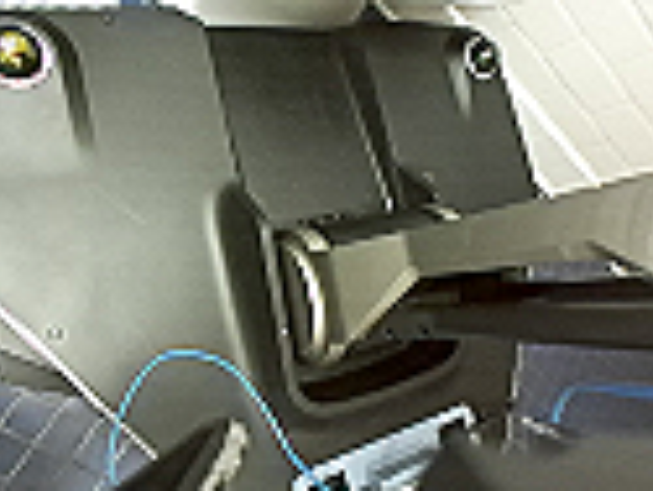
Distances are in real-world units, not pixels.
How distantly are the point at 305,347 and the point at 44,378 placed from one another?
23.3 centimetres

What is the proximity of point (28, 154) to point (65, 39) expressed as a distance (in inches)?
4.48

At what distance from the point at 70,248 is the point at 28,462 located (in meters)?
0.412

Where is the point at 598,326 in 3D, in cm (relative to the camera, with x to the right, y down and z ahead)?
(13.4, 4.0, 23.8)

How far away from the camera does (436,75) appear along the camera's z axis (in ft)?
1.992

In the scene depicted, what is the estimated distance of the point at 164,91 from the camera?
0.440 meters

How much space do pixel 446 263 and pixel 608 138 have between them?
2.866 ft

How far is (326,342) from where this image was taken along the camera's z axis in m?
0.374

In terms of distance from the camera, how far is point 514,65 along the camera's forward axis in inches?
37.39

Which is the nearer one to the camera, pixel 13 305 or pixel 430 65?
pixel 13 305

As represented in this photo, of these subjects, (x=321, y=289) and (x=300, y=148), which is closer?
(x=321, y=289)

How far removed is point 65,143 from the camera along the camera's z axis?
385mm

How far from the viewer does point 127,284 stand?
385 mm

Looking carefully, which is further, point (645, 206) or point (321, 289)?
point (321, 289)

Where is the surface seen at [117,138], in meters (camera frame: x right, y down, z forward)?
(-0.186, -0.095, 0.407)

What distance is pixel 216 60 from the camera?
1.722ft

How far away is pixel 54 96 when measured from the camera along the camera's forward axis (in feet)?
1.271

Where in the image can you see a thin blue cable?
(180, 357)
